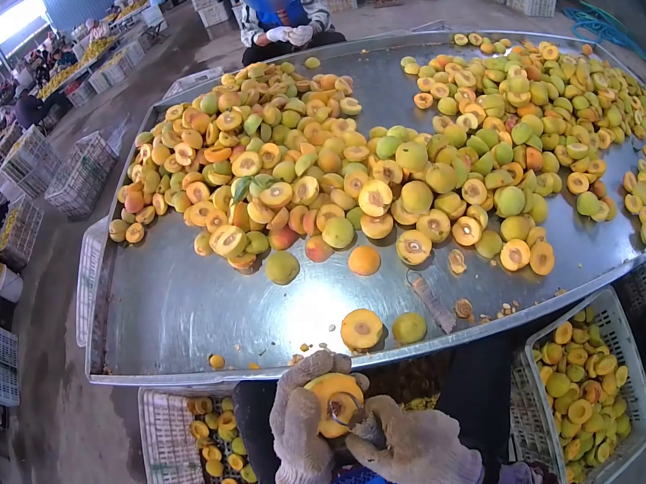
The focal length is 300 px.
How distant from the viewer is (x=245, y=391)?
1.522 ft

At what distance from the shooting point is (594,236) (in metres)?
0.518

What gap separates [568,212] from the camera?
56.7 cm

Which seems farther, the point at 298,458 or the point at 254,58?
the point at 254,58

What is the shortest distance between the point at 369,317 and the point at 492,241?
30.3 centimetres

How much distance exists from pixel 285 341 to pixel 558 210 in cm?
69.8

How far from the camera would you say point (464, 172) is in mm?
585

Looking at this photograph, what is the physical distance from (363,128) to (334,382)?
77.7 centimetres

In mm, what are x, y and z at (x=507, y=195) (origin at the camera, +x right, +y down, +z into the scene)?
(366, -90, 519)

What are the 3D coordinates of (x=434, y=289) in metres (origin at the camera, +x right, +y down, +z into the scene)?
(0.213, 0.092, 0.549)

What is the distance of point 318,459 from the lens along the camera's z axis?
0.232 m

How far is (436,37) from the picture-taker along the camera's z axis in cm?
97.6

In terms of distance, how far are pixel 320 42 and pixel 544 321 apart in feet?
4.580

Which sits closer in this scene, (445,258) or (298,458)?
(298,458)

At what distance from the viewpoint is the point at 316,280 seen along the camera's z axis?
610 millimetres

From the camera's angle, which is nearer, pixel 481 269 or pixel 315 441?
pixel 315 441

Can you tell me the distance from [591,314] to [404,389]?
2.056 ft

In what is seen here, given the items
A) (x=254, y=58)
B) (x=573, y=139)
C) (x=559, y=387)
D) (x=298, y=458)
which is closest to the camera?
(x=298, y=458)

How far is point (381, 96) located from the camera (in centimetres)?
87.0

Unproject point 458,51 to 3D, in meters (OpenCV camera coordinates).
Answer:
(0.534, -0.760, 0.947)

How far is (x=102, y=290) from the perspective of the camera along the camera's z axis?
68.0 cm

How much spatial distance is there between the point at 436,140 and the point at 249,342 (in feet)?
1.926

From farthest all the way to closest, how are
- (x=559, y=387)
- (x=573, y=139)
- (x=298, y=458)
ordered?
(x=573, y=139), (x=559, y=387), (x=298, y=458)
